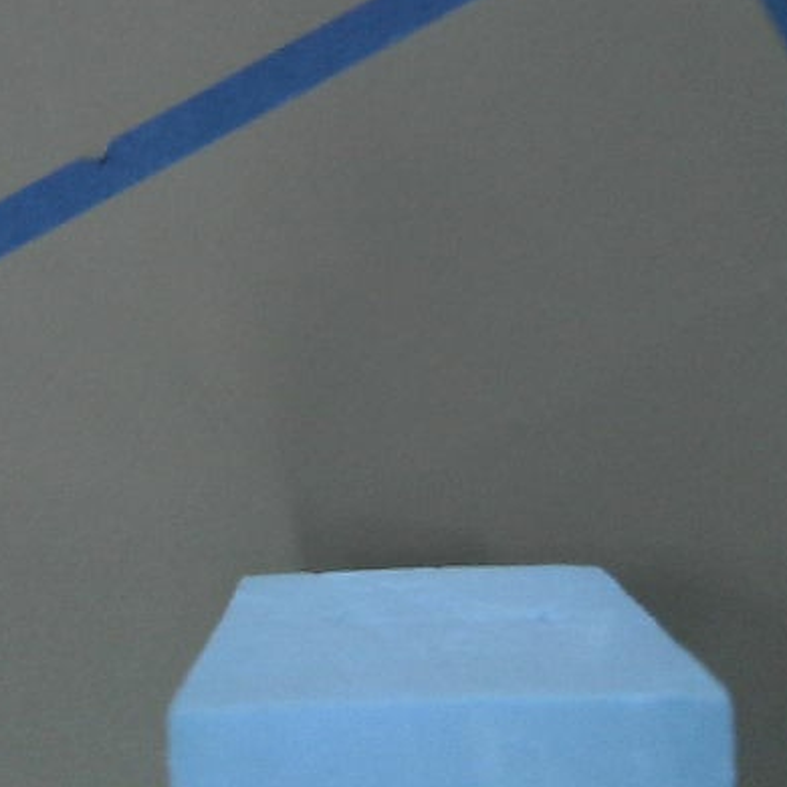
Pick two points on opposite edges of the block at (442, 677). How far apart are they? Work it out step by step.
Actual size: about 6.2 cm
Endpoints: (186, 677), (715, 677)
Size in pixels = 715 - 186 = 529 px
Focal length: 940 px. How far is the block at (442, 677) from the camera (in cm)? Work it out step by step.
Distance = focal length * actual size / size in pixels = 940 * 6.2 / 529 = 11.0 cm
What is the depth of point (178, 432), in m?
0.182
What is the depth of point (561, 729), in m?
0.102
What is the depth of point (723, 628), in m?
0.180
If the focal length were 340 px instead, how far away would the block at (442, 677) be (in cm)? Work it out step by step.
Distance = focal length * actual size / size in pixels = 340 * 6.2 / 529 = 4.0 cm
